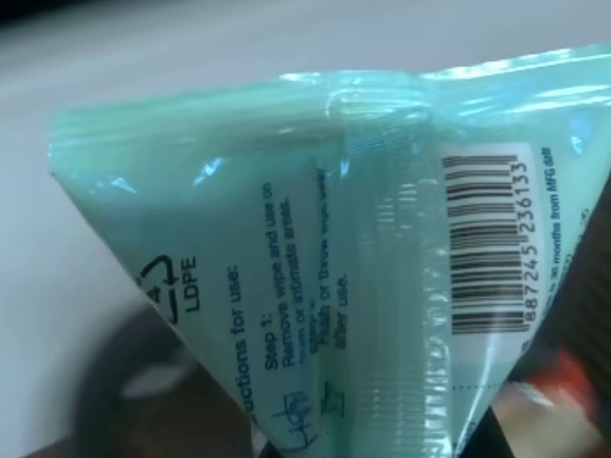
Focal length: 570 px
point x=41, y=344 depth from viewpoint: 0.513 m
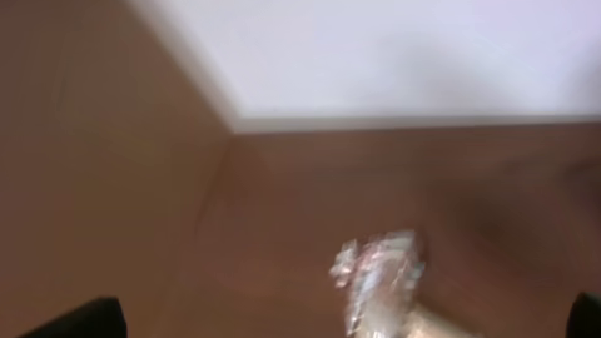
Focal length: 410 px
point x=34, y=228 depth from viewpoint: 0.539 m
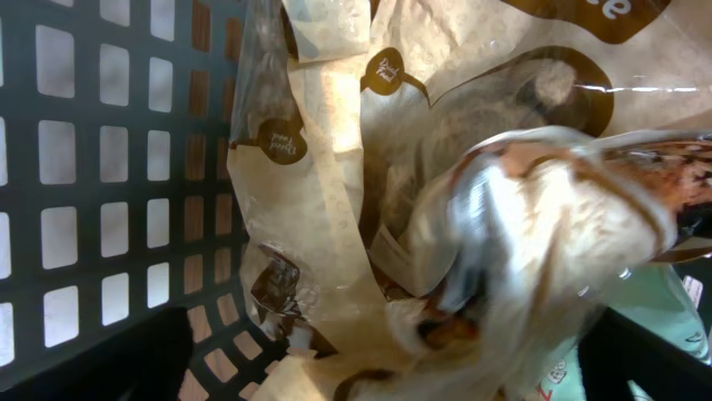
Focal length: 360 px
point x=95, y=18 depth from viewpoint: 0.144 m
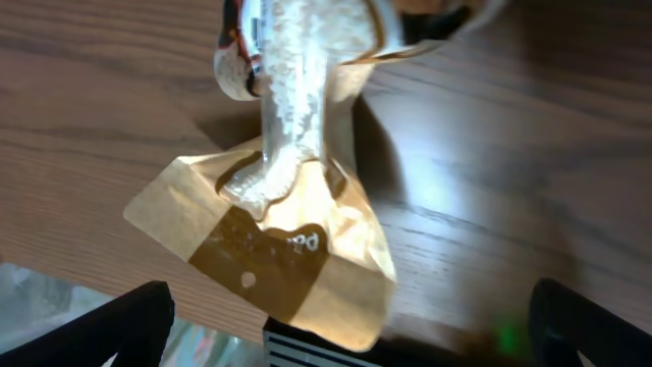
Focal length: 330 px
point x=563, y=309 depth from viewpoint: 0.078 m
